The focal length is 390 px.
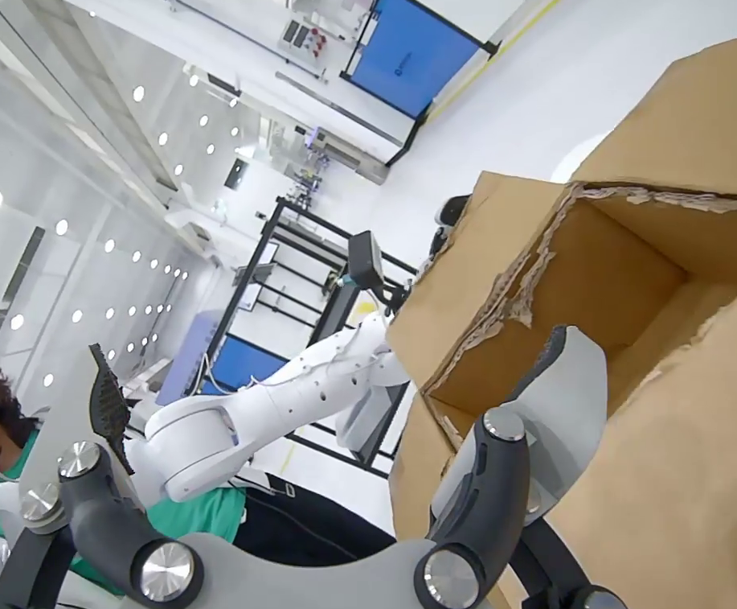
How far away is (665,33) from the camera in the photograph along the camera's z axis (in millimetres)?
1618

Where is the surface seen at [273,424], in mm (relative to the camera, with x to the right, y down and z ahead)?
(-135, 163, 509)

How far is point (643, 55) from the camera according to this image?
169.7 cm

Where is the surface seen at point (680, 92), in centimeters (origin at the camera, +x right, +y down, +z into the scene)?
(21.0, -14.3, 27.3)

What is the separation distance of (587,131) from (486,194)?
1.73m

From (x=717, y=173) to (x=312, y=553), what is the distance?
90.8 cm

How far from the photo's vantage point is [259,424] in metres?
0.50

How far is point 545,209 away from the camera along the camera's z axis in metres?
0.34

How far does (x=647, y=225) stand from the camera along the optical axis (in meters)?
0.31

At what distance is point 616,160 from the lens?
0.30 meters

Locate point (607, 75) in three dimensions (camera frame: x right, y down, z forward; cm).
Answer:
(109.1, -105.3, 186.6)

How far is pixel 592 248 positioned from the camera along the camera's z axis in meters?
0.34

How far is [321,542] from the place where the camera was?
83.5 cm

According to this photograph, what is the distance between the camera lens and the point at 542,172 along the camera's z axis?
2009 millimetres

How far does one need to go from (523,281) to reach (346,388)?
28.6 centimetres
